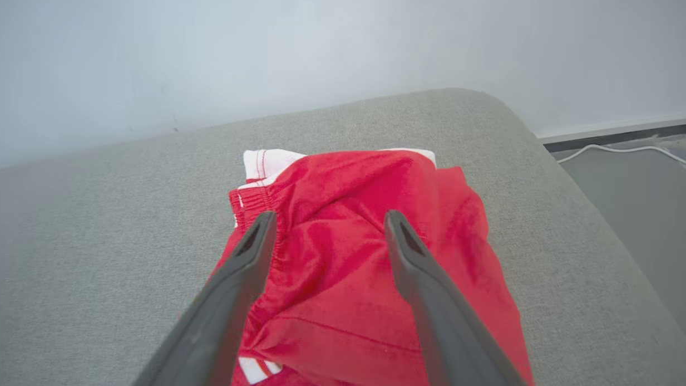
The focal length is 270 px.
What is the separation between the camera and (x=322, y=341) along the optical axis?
129 millimetres

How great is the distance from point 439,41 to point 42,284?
604 mm

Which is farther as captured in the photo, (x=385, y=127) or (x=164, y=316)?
(x=385, y=127)

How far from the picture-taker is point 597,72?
0.542m

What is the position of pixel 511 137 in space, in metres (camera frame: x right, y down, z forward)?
(0.191, -0.063, 0.308)

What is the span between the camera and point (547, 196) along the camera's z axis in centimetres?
24.7

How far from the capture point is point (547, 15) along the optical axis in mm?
446

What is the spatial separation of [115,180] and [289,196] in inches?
10.75

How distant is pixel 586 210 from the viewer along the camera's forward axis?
234 millimetres

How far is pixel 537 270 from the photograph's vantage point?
201 millimetres

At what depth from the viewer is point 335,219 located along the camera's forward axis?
0.172m

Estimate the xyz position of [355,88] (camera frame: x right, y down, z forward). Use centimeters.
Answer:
(2.4, -19.6, 50.9)

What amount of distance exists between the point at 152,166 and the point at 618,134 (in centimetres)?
102.3

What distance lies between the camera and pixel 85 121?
49.5cm

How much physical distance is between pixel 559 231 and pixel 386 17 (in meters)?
0.385

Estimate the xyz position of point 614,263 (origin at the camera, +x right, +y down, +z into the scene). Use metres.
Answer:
(0.205, 0.054, 0.200)

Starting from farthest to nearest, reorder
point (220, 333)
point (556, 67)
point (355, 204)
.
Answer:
point (556, 67), point (355, 204), point (220, 333)

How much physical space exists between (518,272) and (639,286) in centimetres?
8.4

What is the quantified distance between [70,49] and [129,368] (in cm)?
50.4

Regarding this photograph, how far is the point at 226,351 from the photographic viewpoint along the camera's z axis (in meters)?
0.064

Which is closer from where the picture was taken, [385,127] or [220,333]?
[220,333]

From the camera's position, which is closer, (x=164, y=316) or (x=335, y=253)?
(x=335, y=253)

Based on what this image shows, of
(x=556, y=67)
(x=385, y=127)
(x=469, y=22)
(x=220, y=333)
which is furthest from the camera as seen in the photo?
(x=556, y=67)
